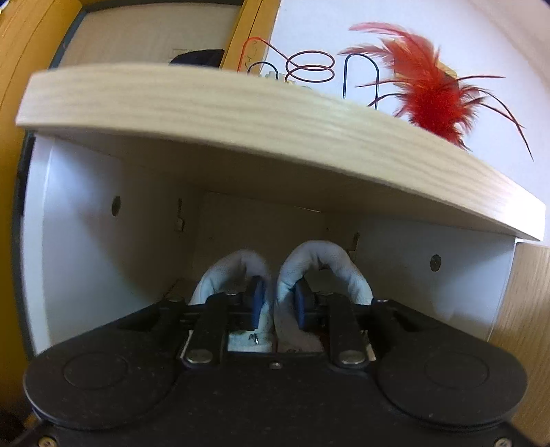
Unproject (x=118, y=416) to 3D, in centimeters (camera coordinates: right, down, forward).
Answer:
(-3.2, 3.8, 3.2)

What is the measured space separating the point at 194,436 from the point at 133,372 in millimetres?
24

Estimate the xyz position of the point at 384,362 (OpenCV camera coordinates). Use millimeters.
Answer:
(26, 34, 53)

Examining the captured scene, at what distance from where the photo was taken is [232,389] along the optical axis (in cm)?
4.7

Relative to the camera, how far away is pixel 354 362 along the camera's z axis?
0.181 ft

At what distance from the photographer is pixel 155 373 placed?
4.7cm

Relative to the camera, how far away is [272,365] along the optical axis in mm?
56

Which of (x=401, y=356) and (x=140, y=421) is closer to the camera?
(x=140, y=421)

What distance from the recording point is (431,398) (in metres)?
0.039

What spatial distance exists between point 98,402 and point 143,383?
0.013 meters

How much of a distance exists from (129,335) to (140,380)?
1.9cm

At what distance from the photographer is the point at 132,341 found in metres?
0.057

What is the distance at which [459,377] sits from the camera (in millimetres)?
42

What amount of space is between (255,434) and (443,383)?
0.043 m

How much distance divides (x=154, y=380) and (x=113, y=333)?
2.4 cm

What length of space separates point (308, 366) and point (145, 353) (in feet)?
0.138

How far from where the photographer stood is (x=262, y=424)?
3.8 cm

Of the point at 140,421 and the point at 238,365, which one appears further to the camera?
the point at 238,365

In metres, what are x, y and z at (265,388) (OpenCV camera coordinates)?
(-0.003, 0.036, 0.048)

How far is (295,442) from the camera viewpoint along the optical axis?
0.033 m
